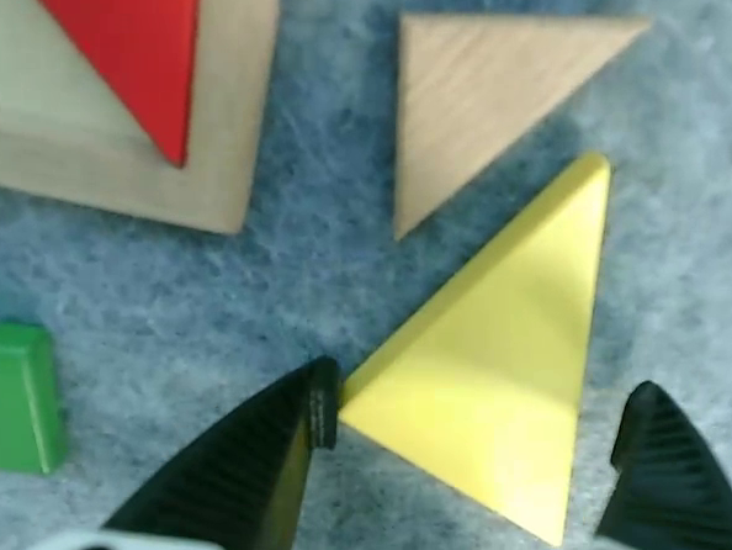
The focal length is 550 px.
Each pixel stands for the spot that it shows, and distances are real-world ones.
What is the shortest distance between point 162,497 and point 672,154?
9.8 centimetres

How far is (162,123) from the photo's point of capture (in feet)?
0.265

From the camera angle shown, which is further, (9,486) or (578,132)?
(9,486)

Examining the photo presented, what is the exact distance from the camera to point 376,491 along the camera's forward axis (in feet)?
0.441

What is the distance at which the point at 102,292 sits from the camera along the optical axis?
10.7 cm

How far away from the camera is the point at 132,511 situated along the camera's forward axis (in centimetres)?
8.0

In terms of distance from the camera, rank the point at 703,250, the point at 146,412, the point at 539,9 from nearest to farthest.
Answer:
the point at 539,9
the point at 703,250
the point at 146,412

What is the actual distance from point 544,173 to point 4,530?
0.156 m

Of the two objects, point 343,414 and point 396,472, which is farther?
point 396,472

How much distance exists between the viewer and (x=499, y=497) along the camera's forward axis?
12.0 centimetres

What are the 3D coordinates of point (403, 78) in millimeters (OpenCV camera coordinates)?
(5, -28, 80)

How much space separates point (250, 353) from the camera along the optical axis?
114mm

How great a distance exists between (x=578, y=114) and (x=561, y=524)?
0.294 ft

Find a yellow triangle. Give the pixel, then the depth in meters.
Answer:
[504, 369], 0.103 meters

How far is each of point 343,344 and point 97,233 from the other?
50 mm

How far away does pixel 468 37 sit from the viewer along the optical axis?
7.6 centimetres

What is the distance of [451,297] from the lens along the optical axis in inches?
3.90

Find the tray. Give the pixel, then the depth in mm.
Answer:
(228, 135), 83 mm

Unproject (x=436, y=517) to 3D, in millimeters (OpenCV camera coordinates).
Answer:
(18, 60, 139)

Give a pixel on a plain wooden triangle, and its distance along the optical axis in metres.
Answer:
[479, 85], 0.079 metres
